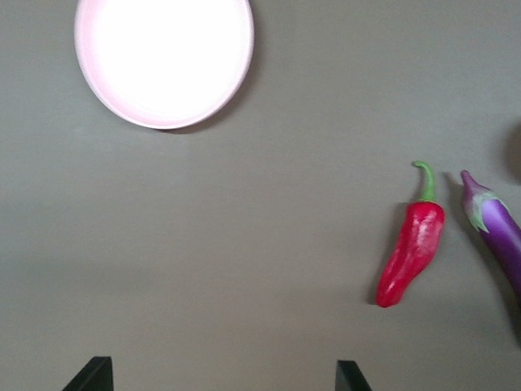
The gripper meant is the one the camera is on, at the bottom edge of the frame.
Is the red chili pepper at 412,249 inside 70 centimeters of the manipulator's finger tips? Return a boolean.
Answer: true
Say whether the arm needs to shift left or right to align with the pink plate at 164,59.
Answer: left
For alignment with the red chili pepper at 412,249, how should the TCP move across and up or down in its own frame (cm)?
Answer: right: 19.5 centimeters and up: 2.7 centimeters
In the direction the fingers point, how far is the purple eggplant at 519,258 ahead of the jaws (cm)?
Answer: 25.7 centimeters
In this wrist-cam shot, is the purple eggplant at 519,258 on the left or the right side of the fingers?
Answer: right
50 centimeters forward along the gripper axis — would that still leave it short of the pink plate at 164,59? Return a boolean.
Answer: false
